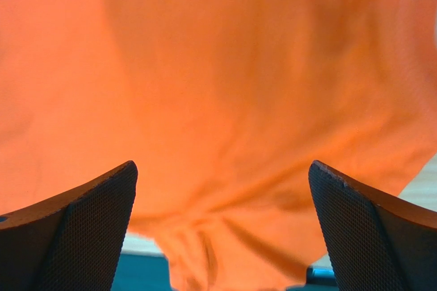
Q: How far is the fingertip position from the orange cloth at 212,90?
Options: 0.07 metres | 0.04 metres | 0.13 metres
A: 0.07 metres
